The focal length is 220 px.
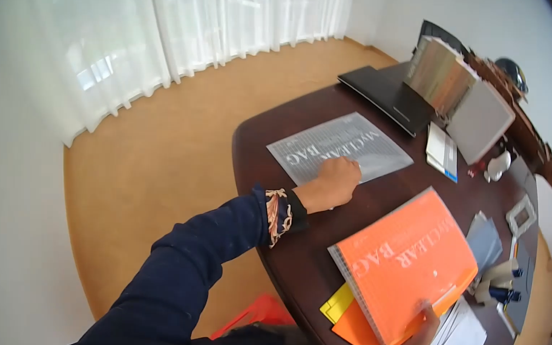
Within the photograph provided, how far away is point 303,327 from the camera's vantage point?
0.328 metres

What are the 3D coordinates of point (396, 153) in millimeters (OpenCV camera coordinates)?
(322, -54, 531)

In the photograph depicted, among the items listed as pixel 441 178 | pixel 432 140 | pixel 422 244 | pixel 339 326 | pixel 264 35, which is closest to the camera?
pixel 339 326

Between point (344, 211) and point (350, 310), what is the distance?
205mm

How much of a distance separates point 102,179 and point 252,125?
4.263 ft

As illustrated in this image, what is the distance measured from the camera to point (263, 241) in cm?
34.3

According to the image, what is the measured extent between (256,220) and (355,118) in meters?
0.454

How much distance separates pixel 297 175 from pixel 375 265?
247 mm

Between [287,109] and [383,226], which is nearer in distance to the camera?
[383,226]

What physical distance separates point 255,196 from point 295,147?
22.6 centimetres

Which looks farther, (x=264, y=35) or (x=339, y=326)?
(x=264, y=35)

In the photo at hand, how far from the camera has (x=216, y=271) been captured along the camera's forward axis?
0.968 feet

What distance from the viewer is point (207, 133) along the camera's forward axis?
5.593 ft

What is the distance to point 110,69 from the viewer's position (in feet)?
4.986

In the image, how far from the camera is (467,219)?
0.463 meters

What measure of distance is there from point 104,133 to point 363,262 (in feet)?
7.163

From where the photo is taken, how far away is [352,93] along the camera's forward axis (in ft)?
2.290

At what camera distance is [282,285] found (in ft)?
1.211

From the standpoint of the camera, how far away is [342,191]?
40.0cm

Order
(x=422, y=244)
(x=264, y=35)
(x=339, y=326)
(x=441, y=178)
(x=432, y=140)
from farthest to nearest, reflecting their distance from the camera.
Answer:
(x=264, y=35) → (x=432, y=140) → (x=441, y=178) → (x=422, y=244) → (x=339, y=326)

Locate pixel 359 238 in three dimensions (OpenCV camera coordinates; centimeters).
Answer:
(15.8, 12.0, 38.1)

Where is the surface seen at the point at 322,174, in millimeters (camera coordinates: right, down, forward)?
(82, 3, 390)

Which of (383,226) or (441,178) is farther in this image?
(441,178)
